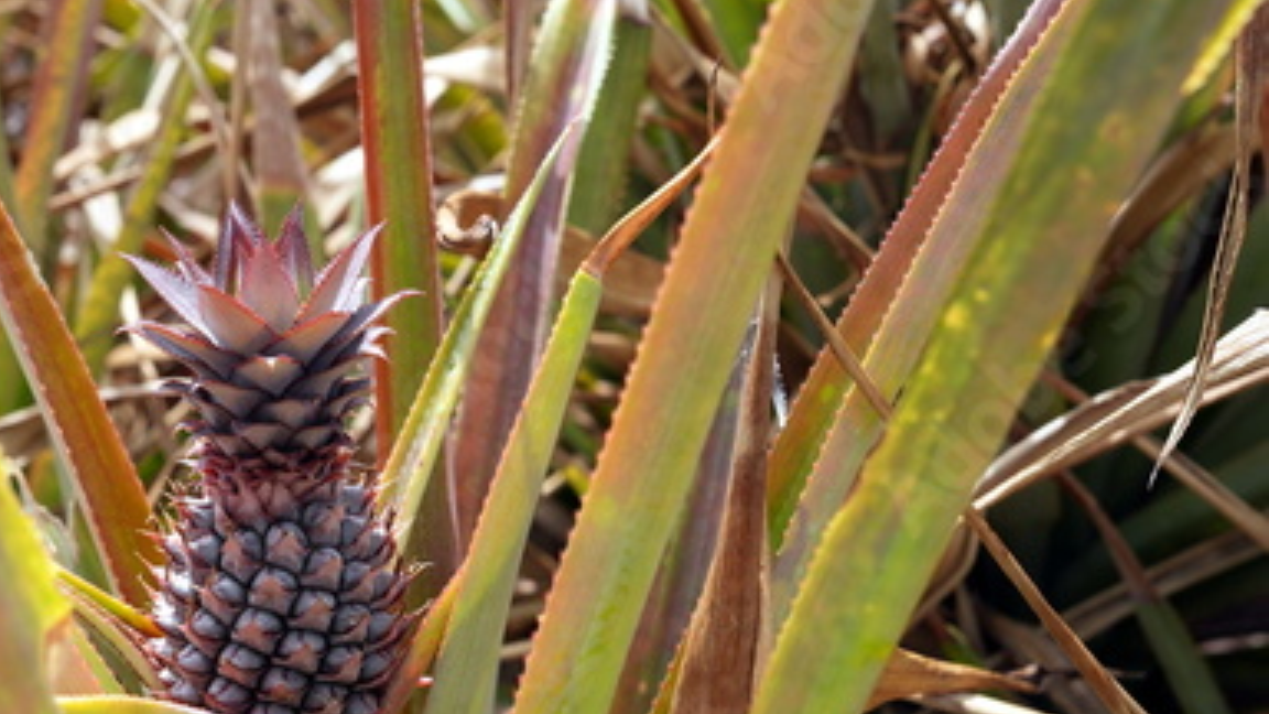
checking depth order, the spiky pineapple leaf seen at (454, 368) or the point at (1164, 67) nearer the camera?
the point at (1164, 67)
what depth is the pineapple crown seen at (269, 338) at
85.1 centimeters
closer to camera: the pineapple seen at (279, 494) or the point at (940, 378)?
the point at (940, 378)
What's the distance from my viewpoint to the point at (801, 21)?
68.0 centimeters
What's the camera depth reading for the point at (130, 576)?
99.8 centimeters
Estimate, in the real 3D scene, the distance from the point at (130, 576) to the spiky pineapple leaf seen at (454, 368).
18.8 centimeters
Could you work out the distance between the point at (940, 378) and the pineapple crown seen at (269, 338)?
26.2 centimeters
